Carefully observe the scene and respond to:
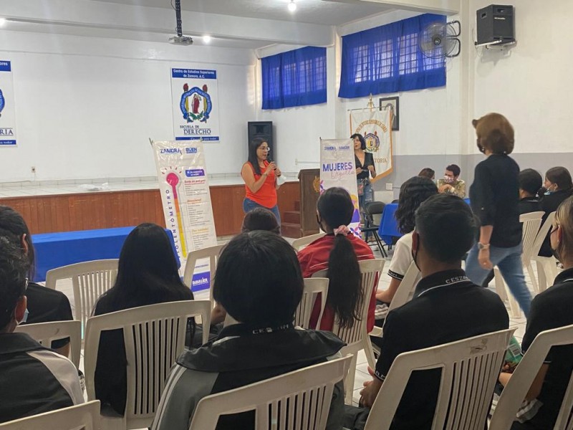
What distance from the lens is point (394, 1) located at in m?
6.59

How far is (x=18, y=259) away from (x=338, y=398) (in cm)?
80

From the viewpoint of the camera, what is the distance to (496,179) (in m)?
3.27

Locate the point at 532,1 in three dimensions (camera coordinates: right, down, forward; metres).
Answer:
(2.82, -2.44, 6.54)

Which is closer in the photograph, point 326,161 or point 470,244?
point 470,244

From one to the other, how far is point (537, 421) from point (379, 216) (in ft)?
19.9

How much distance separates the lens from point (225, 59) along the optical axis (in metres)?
11.6

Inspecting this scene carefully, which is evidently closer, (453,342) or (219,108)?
(453,342)

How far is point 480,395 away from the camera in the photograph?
4.99 feet

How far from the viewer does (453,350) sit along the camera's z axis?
1.38 metres

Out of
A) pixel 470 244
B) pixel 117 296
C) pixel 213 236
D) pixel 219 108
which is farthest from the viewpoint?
pixel 219 108

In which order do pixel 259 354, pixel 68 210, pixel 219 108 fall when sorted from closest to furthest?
1. pixel 259 354
2. pixel 68 210
3. pixel 219 108

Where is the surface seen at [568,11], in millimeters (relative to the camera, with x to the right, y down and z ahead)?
(3049, -2204, 6180)

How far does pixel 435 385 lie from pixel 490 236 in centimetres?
203

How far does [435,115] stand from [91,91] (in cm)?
606

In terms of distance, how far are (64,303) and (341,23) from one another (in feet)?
27.1

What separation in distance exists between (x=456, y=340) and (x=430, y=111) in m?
7.05

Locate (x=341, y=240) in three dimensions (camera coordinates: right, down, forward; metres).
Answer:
(0.24, 0.11, 2.53)

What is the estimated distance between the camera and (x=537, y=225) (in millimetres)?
4293

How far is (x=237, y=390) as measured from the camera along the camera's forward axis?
111cm

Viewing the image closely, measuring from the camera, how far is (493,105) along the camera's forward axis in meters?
7.19

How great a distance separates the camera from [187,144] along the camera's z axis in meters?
5.21
